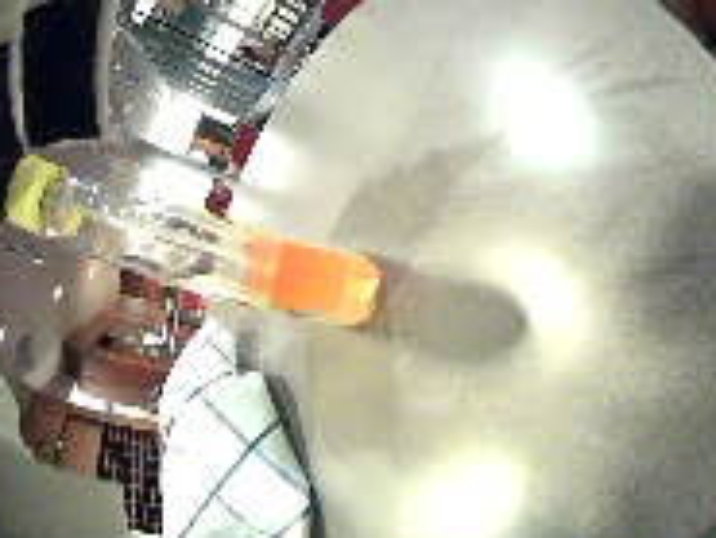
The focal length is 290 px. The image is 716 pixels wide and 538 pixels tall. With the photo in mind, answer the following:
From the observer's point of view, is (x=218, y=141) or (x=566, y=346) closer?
(x=566, y=346)

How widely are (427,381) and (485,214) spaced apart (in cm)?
7.5

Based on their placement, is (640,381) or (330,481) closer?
(640,381)

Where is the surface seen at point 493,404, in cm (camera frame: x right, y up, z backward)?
(4.5, -5.0, -9.1)

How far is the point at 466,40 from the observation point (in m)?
0.142

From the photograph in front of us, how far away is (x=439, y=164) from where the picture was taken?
0.459 feet

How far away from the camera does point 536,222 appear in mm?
90

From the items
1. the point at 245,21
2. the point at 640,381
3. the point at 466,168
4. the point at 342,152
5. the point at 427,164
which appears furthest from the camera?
the point at 245,21

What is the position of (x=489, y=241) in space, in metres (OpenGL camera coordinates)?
(0.051, 0.010, -0.106)

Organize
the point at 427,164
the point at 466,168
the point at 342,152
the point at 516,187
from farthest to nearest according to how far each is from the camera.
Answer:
the point at 342,152 → the point at 427,164 → the point at 466,168 → the point at 516,187

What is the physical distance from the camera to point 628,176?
0.206 ft

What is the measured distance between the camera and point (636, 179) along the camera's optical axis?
0.198ft

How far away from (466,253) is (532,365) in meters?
0.052

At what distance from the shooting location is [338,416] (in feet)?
0.553

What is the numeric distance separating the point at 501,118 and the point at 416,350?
11.4 centimetres

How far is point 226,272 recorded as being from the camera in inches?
4.58

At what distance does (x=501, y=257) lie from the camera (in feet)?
0.330

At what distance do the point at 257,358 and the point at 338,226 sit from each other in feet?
0.610

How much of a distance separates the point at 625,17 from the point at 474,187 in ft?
0.353

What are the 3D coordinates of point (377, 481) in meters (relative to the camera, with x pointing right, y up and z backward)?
(0.004, -0.108, -0.131)

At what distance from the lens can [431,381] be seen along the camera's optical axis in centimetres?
11.7

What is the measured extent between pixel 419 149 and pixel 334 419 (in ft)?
0.555
